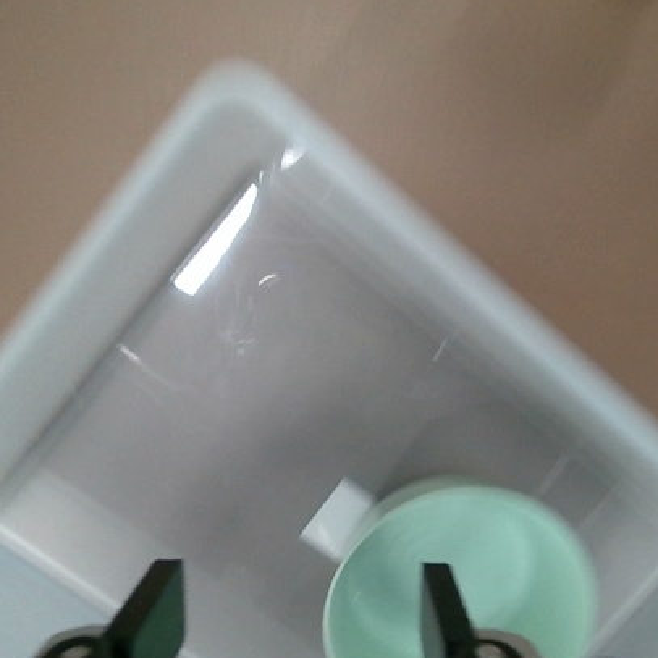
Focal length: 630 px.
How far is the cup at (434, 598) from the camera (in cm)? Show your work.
Actual size: about 13.1 cm
Edges: (324, 637), (582, 548)
Apparent size = sqrt((582 - 324)^2 + (637 - 548)^2) = 273 px
Depth = focal length * actual size / apparent size = 630 * 13.1 / 273 = 30.2 cm
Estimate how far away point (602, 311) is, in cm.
30.1
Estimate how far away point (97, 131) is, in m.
0.270
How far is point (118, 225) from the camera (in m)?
0.253
